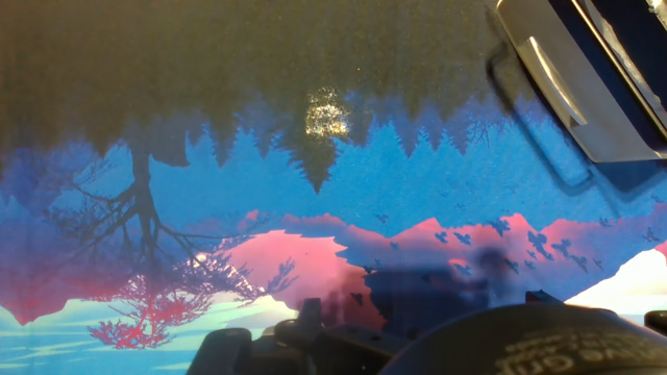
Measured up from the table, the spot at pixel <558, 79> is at 4.1 cm.
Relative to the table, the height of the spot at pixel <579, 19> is 15.7 cm.
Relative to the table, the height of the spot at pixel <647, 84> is 13.9 cm.
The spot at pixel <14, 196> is 0.0 cm above the table.
